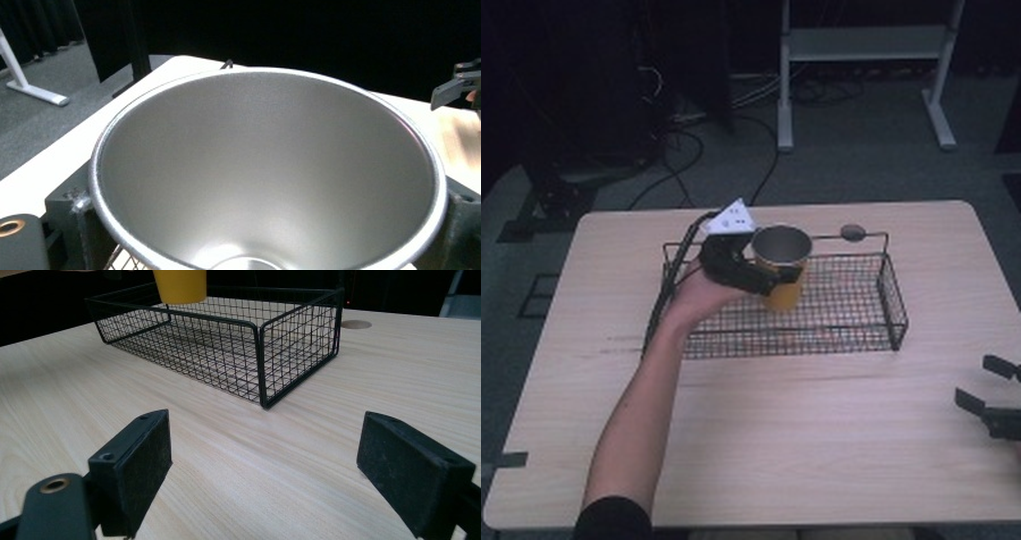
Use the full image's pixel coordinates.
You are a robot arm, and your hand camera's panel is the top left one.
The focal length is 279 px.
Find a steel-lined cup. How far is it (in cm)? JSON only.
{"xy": [269, 181], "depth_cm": 11.2}
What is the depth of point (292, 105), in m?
0.096
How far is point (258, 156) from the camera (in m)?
0.108
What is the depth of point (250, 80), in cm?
9.6
